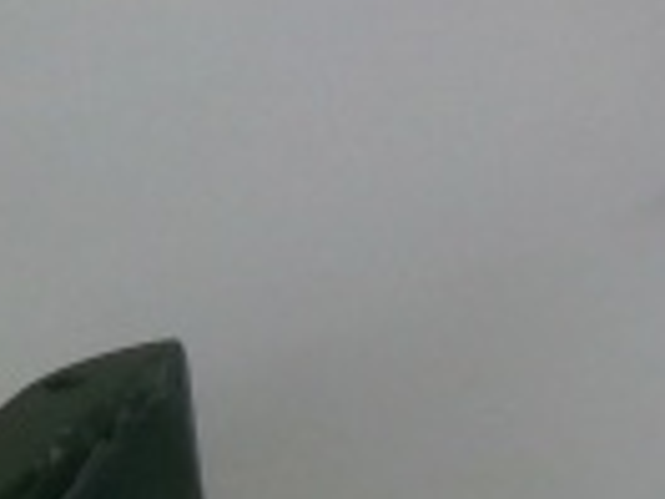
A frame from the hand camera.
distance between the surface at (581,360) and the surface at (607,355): 0.5 centimeters
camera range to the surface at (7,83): 26.2 centimeters
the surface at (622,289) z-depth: 19.9 centimeters
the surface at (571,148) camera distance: 23.0 centimeters
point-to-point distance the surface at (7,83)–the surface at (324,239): 8.8 centimeters
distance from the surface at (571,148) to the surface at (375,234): 4.8 centimeters
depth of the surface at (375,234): 21.6 centimeters
